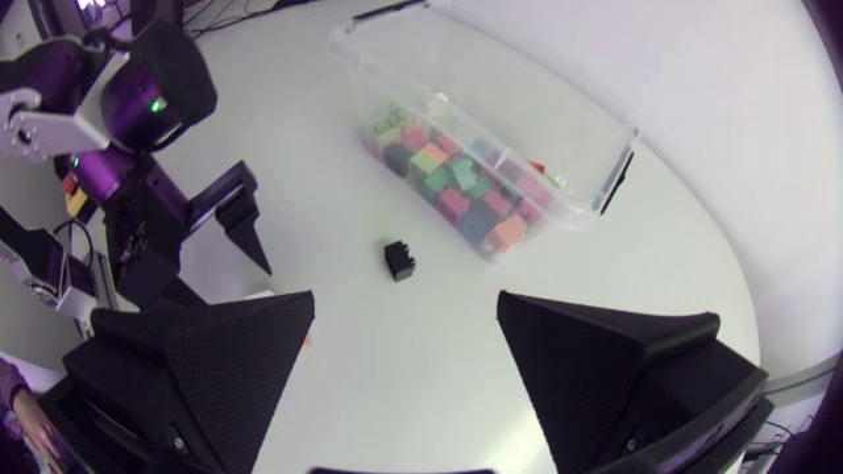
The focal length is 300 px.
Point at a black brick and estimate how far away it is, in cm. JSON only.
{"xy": [399, 258], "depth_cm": 29.7}
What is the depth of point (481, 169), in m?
0.222
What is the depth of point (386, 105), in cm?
27.3
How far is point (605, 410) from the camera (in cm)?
4.3
